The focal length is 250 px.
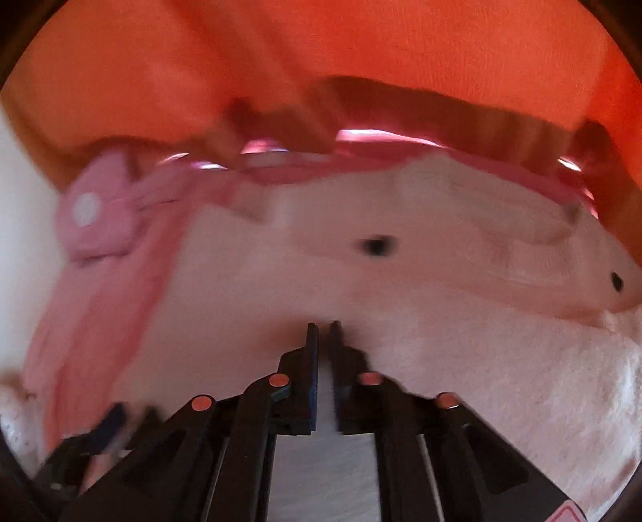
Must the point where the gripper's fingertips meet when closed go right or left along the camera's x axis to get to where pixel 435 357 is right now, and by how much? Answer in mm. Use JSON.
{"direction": "right", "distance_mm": 59}

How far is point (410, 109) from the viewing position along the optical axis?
15.4cm

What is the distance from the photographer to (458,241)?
0.475ft

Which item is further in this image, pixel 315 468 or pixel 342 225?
pixel 342 225

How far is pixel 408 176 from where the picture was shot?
17.6 cm

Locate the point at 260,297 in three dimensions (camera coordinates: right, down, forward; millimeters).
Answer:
(-38, 18, 151)

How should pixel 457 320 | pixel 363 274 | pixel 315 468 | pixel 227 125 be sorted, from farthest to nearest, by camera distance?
pixel 227 125, pixel 363 274, pixel 457 320, pixel 315 468

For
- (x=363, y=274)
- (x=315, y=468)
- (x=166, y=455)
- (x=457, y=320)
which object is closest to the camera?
(x=166, y=455)

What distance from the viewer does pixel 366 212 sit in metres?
0.171

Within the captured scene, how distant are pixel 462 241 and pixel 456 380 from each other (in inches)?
3.48

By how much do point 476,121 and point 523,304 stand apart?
13.5cm

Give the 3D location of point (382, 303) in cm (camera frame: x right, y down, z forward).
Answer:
(3.4, 1.9, 13.6)

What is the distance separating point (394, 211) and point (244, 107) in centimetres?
14.9

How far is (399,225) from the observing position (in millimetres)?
160

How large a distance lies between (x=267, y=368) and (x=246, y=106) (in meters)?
0.195

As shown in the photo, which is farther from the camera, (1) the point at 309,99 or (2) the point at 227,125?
(2) the point at 227,125

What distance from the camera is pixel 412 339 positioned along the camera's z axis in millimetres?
122

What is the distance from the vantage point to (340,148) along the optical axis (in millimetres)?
203

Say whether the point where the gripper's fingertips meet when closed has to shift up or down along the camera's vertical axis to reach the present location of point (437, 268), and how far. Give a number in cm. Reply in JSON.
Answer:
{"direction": "up", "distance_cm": 3.7}

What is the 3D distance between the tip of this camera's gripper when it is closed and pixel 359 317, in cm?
2.3

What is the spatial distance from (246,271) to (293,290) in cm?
3.9

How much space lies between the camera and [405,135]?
0.185 m

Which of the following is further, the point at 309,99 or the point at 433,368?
the point at 309,99

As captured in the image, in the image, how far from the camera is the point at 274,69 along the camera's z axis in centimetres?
12.3

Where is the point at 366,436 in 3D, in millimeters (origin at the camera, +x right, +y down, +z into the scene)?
(23, 83, 101)

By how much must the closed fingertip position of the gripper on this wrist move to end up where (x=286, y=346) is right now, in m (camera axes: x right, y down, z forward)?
(-0.020, 0.006, 0.002)

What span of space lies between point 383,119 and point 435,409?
0.206 meters
